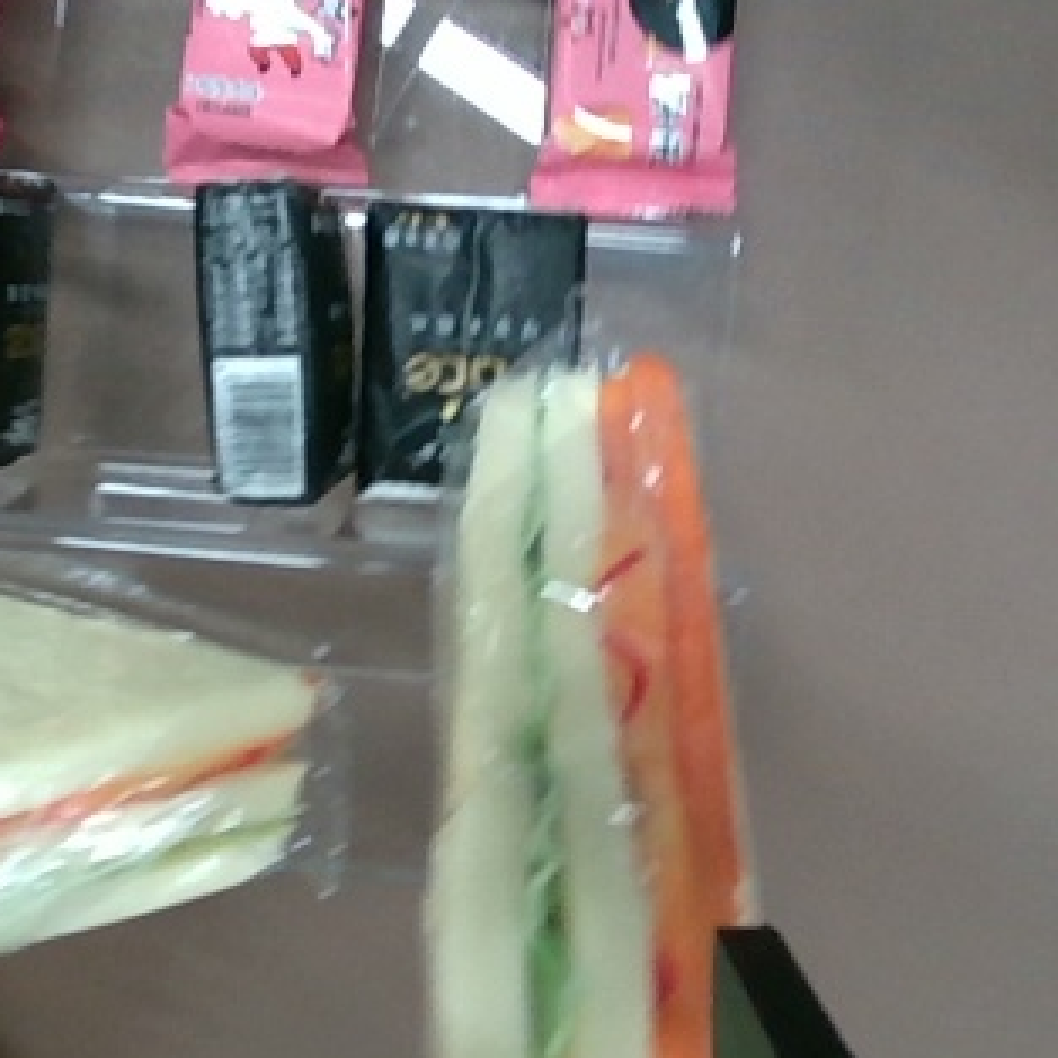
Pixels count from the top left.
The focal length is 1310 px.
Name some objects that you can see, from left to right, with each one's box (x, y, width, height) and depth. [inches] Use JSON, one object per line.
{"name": "black snack box", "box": [196, 183, 159, 321], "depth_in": 11.4}
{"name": "black snack box", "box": [358, 199, 230, 288], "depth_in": 12.2}

